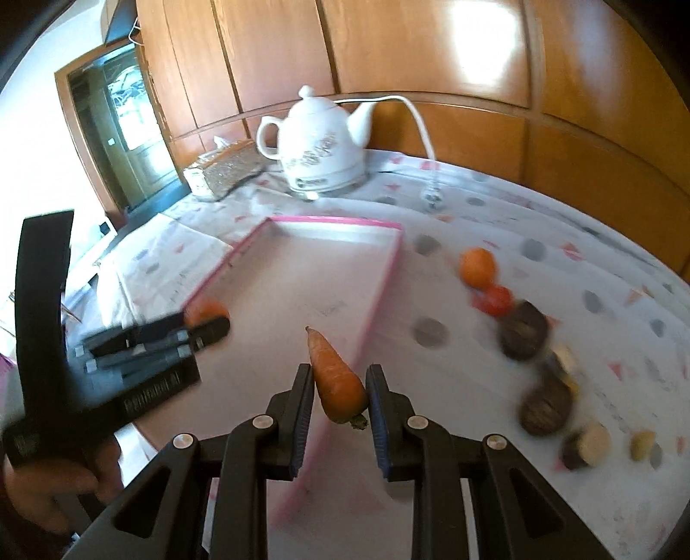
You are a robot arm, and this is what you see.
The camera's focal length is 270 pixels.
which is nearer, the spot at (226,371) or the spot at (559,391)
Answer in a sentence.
Looking at the spot at (226,371) and the spot at (559,391), the camera sits closer to the spot at (559,391).
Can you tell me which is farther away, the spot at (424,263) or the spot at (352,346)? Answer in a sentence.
Between the spot at (424,263) and the spot at (352,346), the object deeper in the scene is the spot at (424,263).
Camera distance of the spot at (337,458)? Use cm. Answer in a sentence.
Seen from the camera, the spot at (337,458) lies at a depth of 15.7 centimetres.
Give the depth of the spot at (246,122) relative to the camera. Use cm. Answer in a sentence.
From the look of it, the spot at (246,122) is 64.1 centimetres from the camera.
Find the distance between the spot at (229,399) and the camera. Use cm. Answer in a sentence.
In camera coordinates, the spot at (229,399) has a depth of 19.6 centimetres.
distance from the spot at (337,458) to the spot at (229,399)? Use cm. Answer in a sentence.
The spot at (229,399) lies at a distance from the spot at (337,458) of about 10.1 centimetres.
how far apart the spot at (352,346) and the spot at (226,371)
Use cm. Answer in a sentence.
The 3D distance between the spot at (352,346) and the spot at (226,371) comes to 11.4 centimetres.
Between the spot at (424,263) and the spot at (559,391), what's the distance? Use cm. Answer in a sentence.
The estimated distance from the spot at (559,391) to the spot at (424,263) is 18.5 centimetres.
